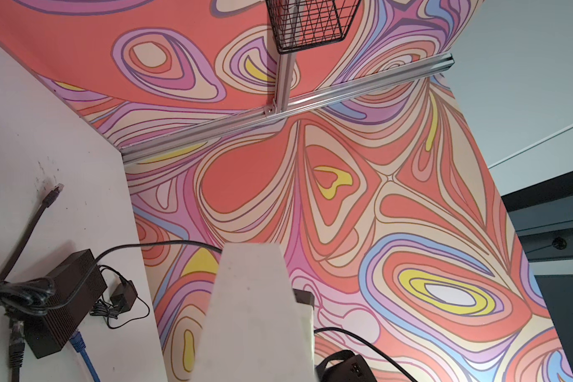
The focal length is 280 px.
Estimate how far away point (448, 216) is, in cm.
73.3
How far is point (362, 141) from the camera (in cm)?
78.1
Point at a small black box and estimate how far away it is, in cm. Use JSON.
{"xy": [47, 330], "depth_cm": 30.9}
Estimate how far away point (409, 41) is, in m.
0.710
